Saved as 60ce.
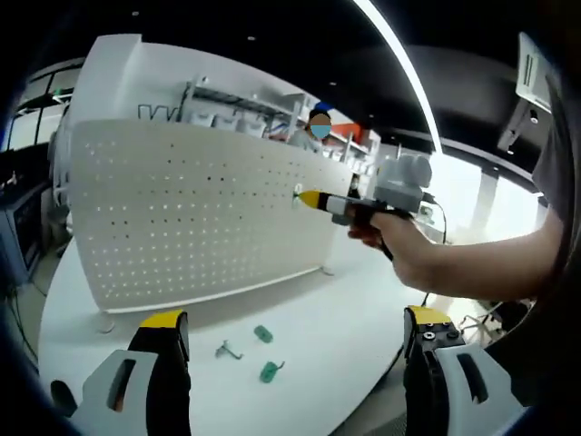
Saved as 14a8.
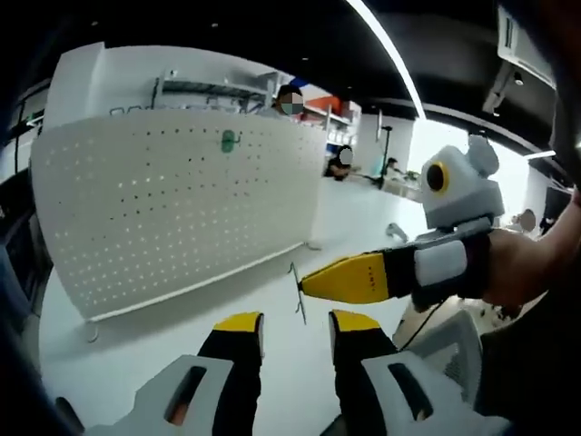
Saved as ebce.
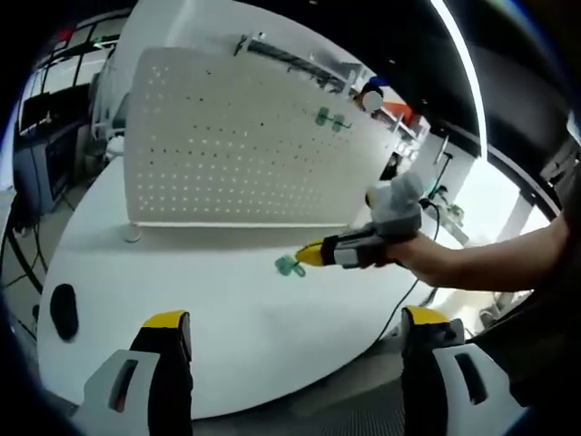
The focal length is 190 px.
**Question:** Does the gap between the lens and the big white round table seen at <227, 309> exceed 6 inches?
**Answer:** Yes.

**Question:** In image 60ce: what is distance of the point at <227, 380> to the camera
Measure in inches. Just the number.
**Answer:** 8.9

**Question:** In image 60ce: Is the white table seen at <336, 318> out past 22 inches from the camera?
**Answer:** No.

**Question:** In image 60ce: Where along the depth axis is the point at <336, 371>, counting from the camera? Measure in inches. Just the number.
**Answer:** 11.2

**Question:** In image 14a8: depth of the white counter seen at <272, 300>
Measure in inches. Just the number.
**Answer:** 15.7

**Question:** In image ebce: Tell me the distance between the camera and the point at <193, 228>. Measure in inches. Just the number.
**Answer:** 16.2

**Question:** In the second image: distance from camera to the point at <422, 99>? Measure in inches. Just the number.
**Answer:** 117.9

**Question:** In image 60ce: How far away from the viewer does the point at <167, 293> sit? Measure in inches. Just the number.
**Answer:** 12.8

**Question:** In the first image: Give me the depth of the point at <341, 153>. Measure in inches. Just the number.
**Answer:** 146.4

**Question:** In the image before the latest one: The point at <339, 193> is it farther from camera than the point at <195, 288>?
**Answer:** Yes.

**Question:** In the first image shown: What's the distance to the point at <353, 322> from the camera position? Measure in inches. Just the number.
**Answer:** 17.1

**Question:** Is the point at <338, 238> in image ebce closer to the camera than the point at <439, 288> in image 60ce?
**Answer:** No.

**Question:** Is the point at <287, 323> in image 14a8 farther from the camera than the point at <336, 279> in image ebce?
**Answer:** No.

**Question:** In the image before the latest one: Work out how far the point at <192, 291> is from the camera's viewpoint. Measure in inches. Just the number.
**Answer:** 14.8

